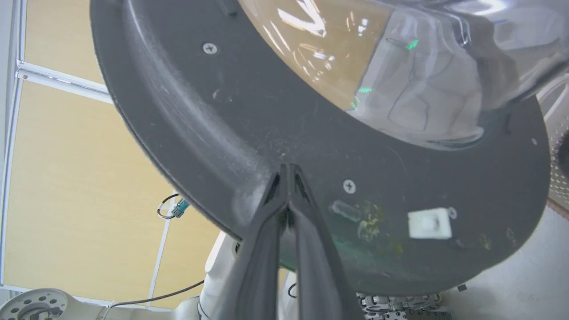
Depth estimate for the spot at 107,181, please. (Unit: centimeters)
The depth of the spot at 107,181 is 78.9 cm.

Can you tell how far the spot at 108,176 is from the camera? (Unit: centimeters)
From where the picture was taken, the spot at 108,176 is about 78.7 cm away.

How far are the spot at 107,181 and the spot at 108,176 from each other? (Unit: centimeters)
The distance of the spot at 107,181 from the spot at 108,176 is about 2.0 cm.

